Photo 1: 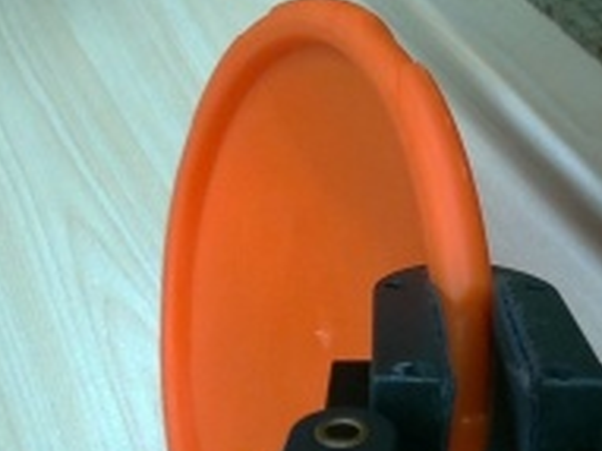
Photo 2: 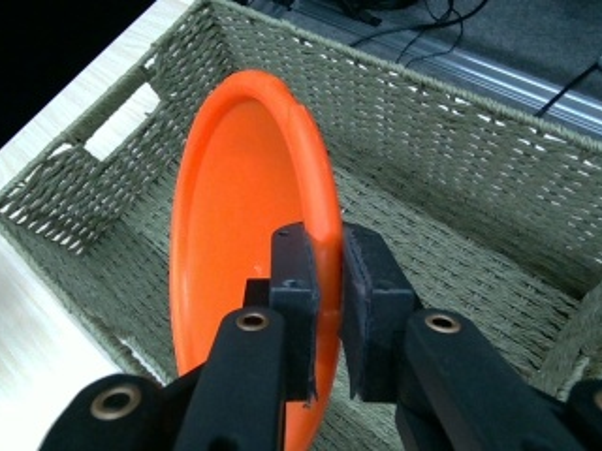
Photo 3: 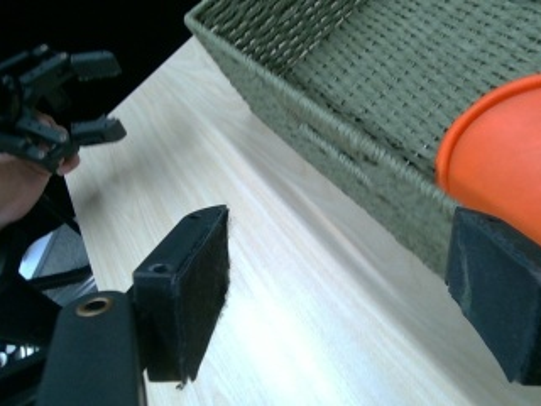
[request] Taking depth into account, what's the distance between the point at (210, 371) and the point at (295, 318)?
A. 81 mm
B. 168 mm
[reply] A. 81 mm
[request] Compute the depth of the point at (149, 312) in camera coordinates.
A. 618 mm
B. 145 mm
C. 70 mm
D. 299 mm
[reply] C. 70 mm
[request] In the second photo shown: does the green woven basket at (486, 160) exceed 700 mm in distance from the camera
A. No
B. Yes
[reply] A. No
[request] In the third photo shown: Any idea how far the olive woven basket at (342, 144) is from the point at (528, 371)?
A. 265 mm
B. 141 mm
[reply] B. 141 mm
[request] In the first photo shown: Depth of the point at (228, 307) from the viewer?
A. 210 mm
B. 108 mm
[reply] A. 210 mm
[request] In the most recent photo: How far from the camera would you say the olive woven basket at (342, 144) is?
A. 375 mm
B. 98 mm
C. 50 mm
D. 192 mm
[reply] D. 192 mm
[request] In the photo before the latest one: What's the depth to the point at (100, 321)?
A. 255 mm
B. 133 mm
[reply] A. 255 mm
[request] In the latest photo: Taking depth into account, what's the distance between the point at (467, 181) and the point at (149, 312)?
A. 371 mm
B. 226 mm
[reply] B. 226 mm
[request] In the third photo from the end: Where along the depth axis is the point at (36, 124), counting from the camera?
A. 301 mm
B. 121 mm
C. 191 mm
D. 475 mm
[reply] A. 301 mm
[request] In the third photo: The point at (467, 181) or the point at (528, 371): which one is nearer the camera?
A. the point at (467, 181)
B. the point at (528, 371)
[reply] B. the point at (528, 371)
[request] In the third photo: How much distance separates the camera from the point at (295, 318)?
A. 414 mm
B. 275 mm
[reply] B. 275 mm
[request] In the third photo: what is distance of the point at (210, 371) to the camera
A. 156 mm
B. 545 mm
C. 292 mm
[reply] C. 292 mm
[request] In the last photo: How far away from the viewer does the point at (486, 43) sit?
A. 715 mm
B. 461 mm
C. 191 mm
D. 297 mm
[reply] D. 297 mm
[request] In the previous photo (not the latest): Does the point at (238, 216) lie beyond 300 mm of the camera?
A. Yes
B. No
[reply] B. No
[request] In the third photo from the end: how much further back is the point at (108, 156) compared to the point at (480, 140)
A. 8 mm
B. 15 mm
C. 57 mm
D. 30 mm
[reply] C. 57 mm
